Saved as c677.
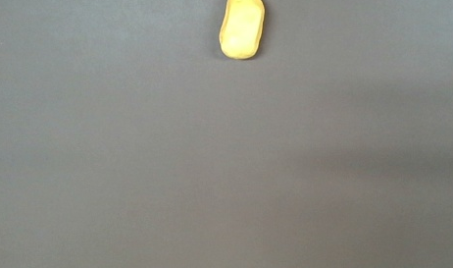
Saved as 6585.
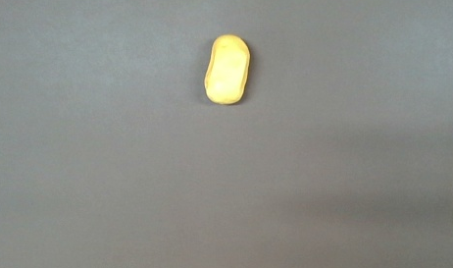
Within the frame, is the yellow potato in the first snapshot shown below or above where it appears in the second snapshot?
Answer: Above
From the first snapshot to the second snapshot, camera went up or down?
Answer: Up
